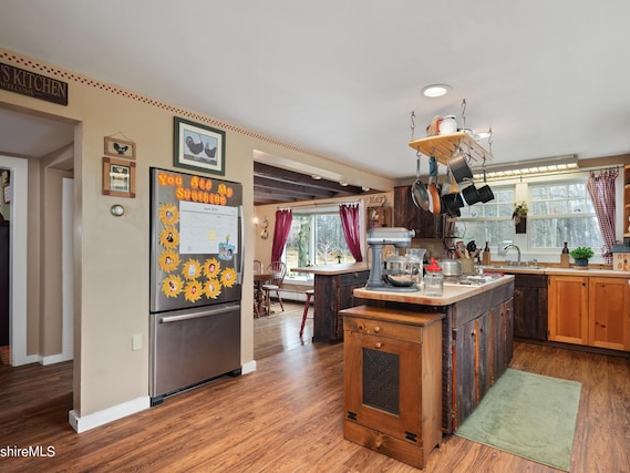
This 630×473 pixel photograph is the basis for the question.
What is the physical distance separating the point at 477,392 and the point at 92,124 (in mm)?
3301

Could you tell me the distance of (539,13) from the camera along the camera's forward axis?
67.2 inches

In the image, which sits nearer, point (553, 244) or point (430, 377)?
point (430, 377)

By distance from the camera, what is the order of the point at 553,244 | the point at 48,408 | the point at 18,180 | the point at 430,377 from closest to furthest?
the point at 430,377 < the point at 48,408 < the point at 18,180 < the point at 553,244

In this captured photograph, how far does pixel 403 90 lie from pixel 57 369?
426 cm

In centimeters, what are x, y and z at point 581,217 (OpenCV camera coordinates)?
(354, -25, 469)

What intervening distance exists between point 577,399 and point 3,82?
451 centimetres

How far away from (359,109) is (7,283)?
4462 millimetres

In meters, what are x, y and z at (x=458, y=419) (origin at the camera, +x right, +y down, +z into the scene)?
(0.94, 1.19, 2.32)

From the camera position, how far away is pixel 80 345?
2.47 m

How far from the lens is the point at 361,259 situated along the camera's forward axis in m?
6.91

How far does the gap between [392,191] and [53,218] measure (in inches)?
188

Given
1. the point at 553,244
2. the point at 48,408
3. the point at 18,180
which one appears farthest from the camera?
the point at 553,244

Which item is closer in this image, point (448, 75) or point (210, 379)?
point (448, 75)

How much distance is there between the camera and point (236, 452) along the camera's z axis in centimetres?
218

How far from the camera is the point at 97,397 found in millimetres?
2536

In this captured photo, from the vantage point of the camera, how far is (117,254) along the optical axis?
2632 millimetres

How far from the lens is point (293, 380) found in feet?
10.9

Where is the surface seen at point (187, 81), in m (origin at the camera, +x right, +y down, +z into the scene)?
(-0.87, -1.07, 2.52)

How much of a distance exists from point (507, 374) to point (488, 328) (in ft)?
3.01

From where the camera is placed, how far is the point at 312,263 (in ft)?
26.0

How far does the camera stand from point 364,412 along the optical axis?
86.9 inches

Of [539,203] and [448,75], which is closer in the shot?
[448,75]
